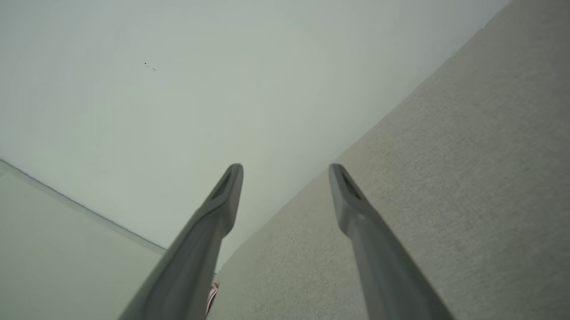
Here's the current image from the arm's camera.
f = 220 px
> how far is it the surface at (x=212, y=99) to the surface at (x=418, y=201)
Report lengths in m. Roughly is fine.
Approximately 0.56 m.
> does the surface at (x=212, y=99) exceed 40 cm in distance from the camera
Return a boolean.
true
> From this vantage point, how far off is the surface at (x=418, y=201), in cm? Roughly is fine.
Estimated at 23 cm.
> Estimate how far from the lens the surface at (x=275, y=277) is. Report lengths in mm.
Estimated at 371 mm.
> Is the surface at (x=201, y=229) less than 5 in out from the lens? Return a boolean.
true
